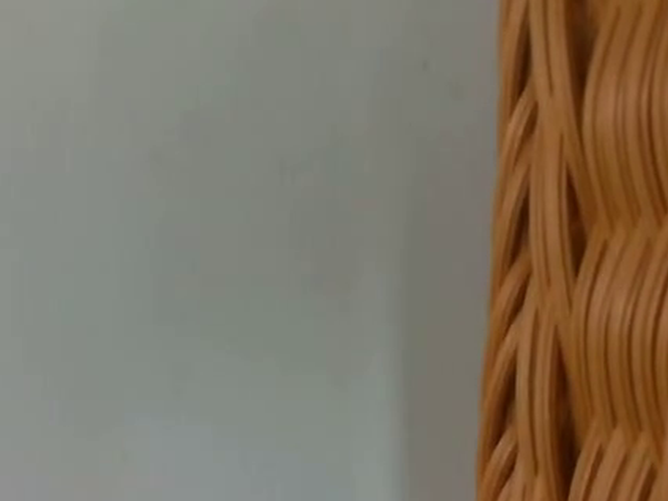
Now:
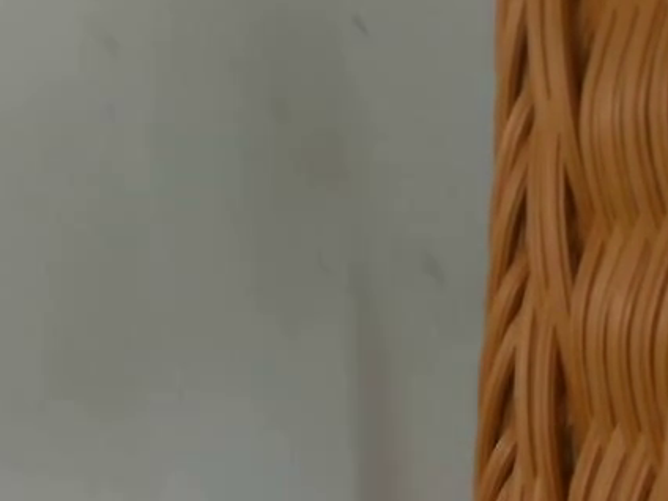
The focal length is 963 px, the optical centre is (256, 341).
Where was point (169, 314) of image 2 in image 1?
[265, 86]
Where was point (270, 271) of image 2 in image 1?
[356, 56]
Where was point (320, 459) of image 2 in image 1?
[397, 229]
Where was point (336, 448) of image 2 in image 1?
[412, 221]
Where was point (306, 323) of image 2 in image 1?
[388, 106]
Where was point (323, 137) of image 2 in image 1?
out of view
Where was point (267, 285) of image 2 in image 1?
[352, 69]
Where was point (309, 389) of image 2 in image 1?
[389, 166]
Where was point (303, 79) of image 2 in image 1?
out of view
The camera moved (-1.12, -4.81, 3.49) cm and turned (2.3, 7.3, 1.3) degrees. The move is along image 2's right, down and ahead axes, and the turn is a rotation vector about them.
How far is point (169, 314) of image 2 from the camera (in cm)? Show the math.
Match in image 1: (265, 86)
Lens distortion: small
With the camera's turn undone = (265, 86) rotated by (-2.3, -7.3, -1.3) degrees = (137, 127)
Shift in y = 127 - 314 = -187 px
Pixels from centre = 127 - 341 = -214 px
Depth = (focal length · move down - pixels from centre · move ahead) / shift = (963 · (-4.81) - (-214) · 3.49) / (-187) = (-4632.03 - (-746.86)) / (-187) = -3885.17 / (-187) = 20.8 cm
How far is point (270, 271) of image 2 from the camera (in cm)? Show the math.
Match in image 1: (356, 56)
Lens distortion: small
With the camera's turn undone = (356, 56) rotated by (-2.3, -7.3, -1.3) degrees = (227, 98)
Shift in y = 98 - 271 = -173 px
Pixels from centre = 98 - 341 = -243 px
Depth = (focal length · move down - pixels from centre · move ahead) / shift = (963 · (-4.81) - (-243) · 3.49) / (-173) = (-4632.03 - (-848.07)) / (-173) = -3783.96 / (-173) = 21.9 cm
